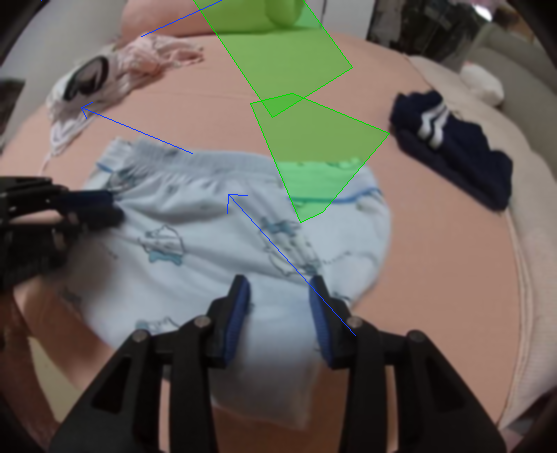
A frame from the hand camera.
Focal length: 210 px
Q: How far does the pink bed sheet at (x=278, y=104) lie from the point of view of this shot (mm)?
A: 249
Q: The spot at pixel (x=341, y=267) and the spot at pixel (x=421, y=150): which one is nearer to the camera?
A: spot at pixel (x=341, y=267)
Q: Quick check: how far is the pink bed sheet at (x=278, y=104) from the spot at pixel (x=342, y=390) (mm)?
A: 307
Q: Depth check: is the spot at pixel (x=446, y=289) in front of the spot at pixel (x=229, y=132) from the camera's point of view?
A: yes
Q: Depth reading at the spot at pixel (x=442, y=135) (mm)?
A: 199
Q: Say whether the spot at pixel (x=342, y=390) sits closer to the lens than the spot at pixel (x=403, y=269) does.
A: yes
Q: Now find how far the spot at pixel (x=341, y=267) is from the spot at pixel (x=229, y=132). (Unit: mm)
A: 179
